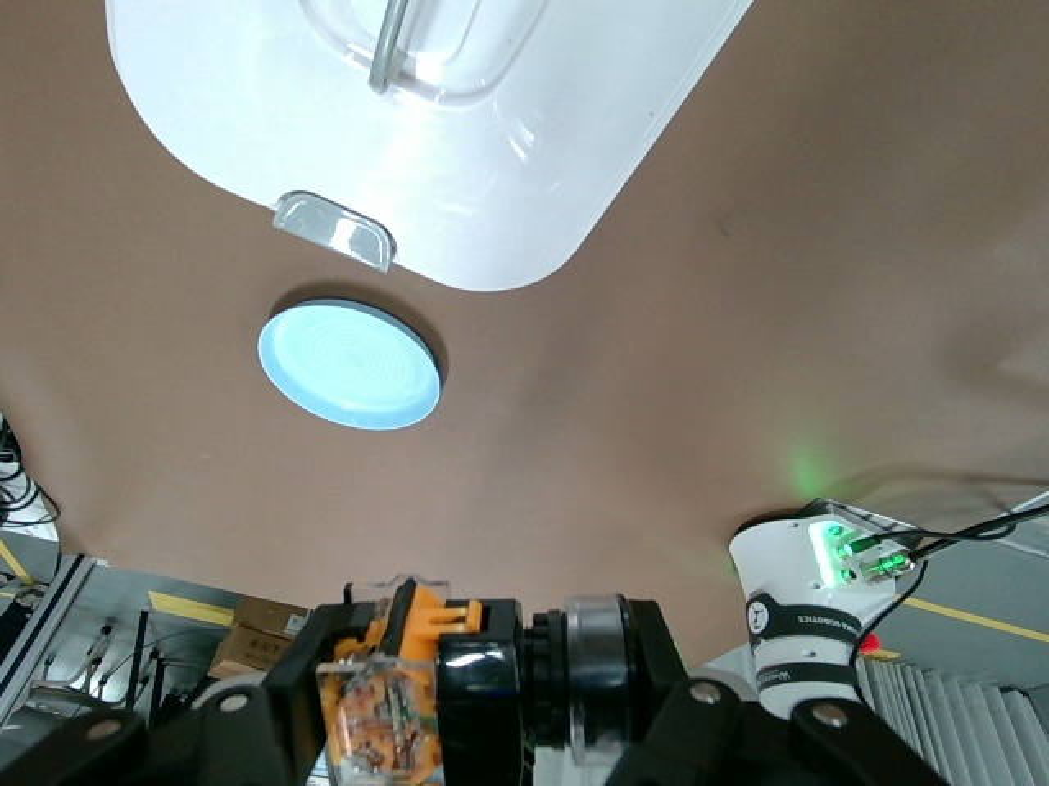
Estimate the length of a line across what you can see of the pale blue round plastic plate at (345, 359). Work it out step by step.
Real size ≈ 19.1 cm
Opposite edges: (261, 334), (439, 393)
Size in pixels = sqrt((439 - 261)^2 + (393 - 334)^2) = 188 px
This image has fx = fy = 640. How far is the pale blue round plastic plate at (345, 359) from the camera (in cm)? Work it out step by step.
Depth = focal length * real size / size in pixels = 640 * 19.1 / 188 = 65.0 cm
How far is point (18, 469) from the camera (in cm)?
92.7
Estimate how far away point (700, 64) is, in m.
0.266
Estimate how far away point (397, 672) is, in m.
0.125
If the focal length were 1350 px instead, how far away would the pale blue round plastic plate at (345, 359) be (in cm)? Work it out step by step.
Depth = focal length * real size / size in pixels = 1350 * 19.1 / 188 = 137.2 cm
